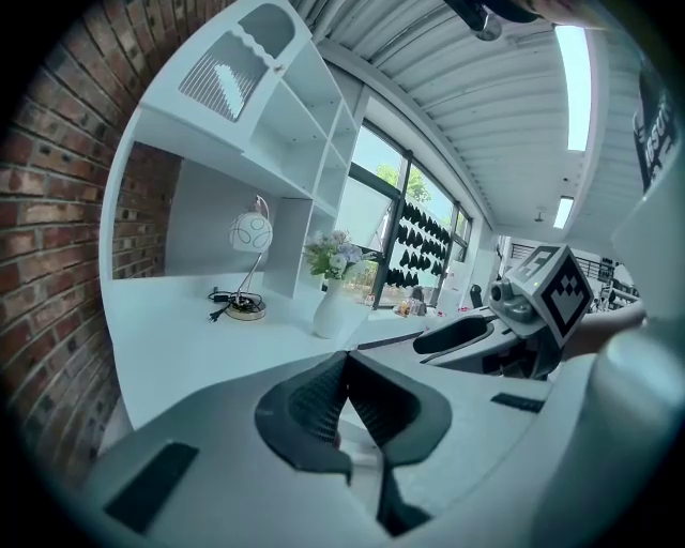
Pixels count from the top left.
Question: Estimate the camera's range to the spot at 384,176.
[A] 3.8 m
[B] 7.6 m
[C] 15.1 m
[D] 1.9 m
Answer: D

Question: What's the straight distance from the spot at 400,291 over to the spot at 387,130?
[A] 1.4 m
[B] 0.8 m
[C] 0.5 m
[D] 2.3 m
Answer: D

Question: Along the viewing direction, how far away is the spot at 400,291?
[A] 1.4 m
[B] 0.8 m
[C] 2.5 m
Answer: C

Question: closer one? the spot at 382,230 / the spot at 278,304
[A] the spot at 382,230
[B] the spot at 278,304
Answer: B

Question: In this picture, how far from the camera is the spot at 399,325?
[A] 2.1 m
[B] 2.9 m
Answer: A

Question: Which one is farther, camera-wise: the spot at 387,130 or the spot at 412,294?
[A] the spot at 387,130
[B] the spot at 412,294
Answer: B

